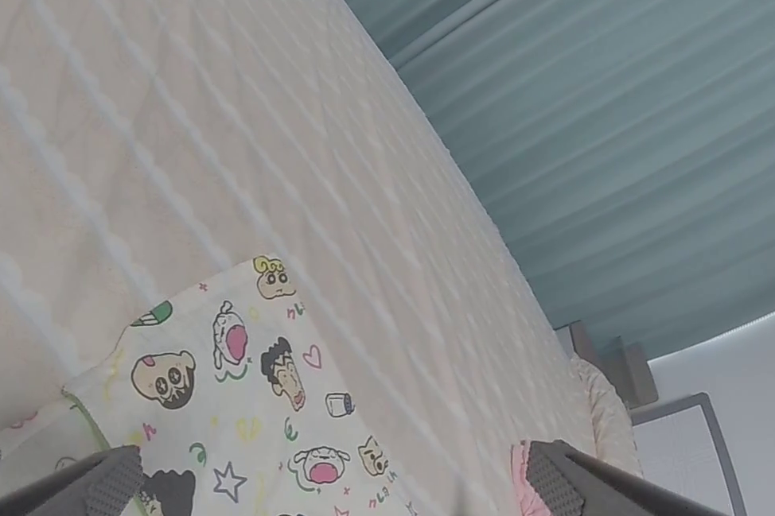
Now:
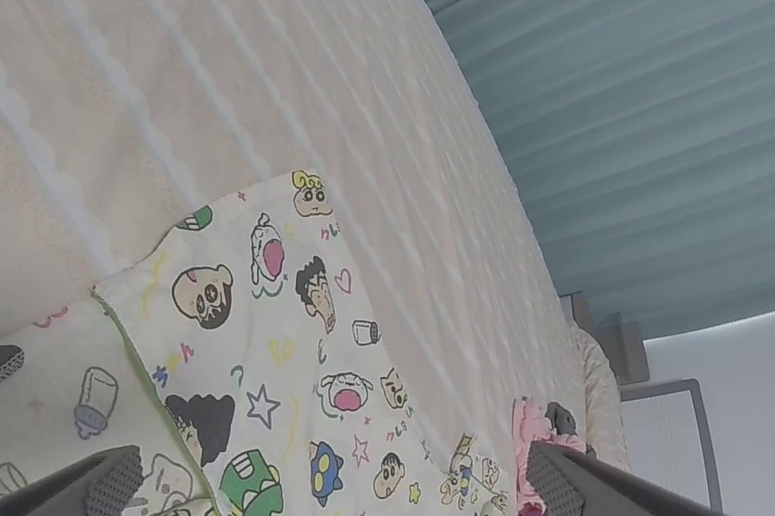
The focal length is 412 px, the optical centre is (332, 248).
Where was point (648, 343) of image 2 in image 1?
[653, 363]
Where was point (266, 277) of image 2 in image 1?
[229, 361]
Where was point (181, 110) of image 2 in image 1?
[139, 214]
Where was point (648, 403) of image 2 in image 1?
[659, 424]
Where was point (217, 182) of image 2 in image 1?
[177, 278]
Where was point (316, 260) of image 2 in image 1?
[281, 341]
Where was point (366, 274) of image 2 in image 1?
[336, 347]
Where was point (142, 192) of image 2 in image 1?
[105, 298]
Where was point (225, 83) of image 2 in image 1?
[181, 181]
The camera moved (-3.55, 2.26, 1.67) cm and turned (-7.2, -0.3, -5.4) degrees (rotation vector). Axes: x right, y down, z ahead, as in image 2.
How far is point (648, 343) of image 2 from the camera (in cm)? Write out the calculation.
In image 1: (653, 363)
Lens distortion: too large to triangulate
Depth by eye ~ 163.6 cm
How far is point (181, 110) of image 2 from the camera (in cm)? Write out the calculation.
In image 1: (139, 214)
Lens distortion: too large to triangulate
Depth by eye ~ 28.5 cm
